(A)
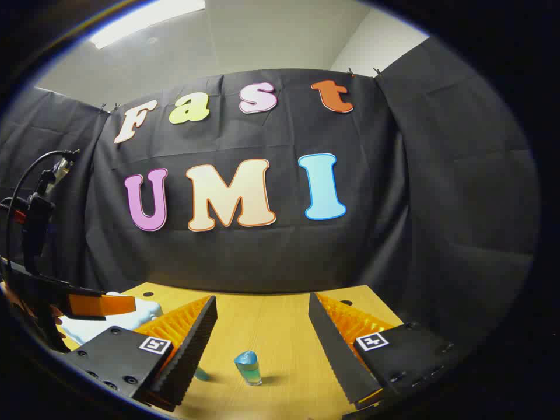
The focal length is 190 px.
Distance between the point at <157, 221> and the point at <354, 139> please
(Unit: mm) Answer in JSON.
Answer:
{"result_mm": 987}
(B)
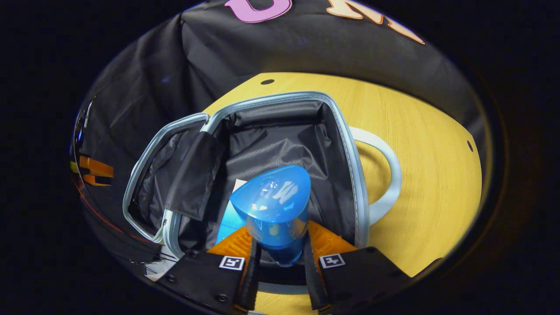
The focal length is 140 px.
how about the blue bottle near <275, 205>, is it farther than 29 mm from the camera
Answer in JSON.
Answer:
{"result": true}
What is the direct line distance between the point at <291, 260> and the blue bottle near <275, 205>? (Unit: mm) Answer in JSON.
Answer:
{"result_mm": 102}
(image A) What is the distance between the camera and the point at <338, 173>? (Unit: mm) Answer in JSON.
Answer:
{"result_mm": 736}
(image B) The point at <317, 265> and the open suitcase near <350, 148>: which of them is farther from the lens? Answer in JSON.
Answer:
{"result": "open suitcase near <350, 148>"}
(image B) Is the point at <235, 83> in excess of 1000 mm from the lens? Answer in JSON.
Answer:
{"result": false}
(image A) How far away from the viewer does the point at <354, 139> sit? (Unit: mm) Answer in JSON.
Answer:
{"result_mm": 756}
